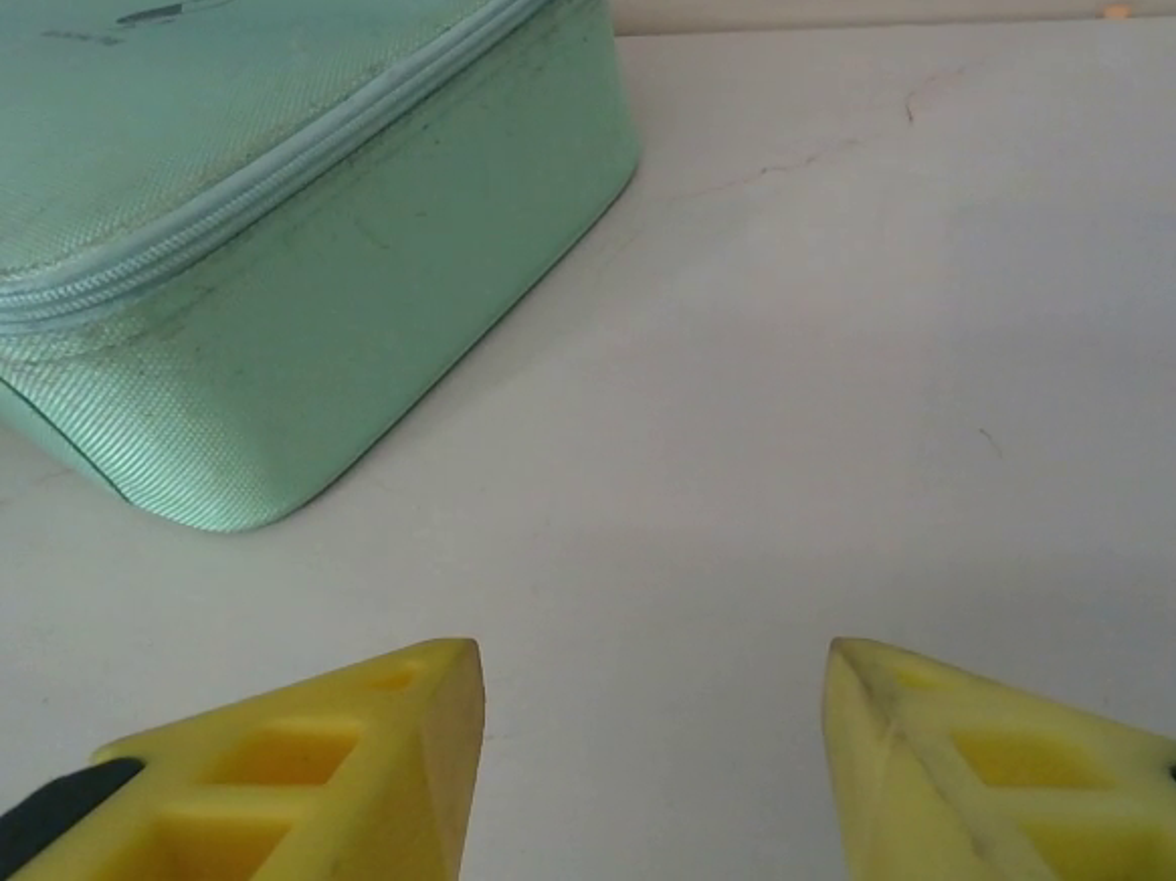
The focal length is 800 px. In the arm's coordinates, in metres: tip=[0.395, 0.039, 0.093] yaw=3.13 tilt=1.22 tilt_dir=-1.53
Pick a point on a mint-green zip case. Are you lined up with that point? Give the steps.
Mint-green zip case: at (265, 215)
Going straight down, the gripper lands at: (707, 850)
Offset right in the picture ≈ -0.089 m
Offset up in the picture ≈ 0.113 m
Picture right, in the arm's axes = (cos(yaw), sin(yaw)) = (cos(3.13), sin(3.13)) = (-1.000, 0.012)
Picture up, in the arm's axes = (-sin(yaw), cos(yaw)) = (-0.012, -1.000)
Move = offset right * picture right + offset up * picture up = -0.089 * (-1.000, 0.012) + 0.113 * (-0.012, -1.000) = (0.088, -0.114) m
Target = tip + move = (0.395, 0.039) + (0.088, -0.114) = (0.483, -0.075) m
Distance to move = sqrt(0.088^2 + (-0.114)^2) = 0.144 m
Lined up (within 0.02 m)? 0.144 >= 0.02, so no
